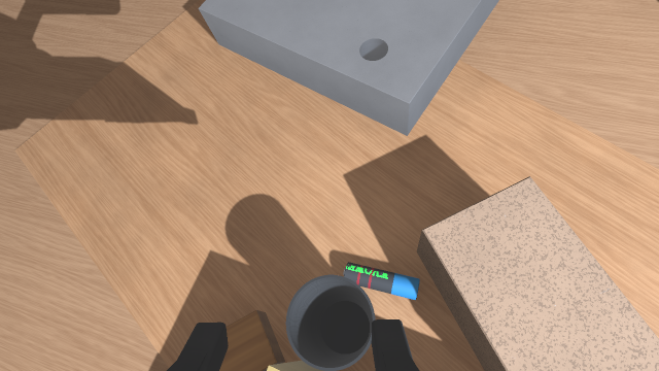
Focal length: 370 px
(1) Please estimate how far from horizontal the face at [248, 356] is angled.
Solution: Approximately 0°
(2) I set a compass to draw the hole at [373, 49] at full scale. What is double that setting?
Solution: Approximately 22 mm
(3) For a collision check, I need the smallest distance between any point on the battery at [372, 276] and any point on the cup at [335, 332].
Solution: Approximately 10 mm
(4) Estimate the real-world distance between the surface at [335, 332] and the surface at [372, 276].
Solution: Approximately 44 mm
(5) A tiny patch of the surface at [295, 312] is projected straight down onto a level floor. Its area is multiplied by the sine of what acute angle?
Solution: Approximately 5°
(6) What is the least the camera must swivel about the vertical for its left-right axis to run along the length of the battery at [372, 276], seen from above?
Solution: Approximately 15°
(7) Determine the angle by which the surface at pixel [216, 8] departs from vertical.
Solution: Approximately 89°
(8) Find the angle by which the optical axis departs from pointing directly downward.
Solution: Approximately 25°
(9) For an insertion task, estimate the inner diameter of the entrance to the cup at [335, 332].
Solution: Approximately 43 mm
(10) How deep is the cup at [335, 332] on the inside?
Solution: Approximately 65 mm
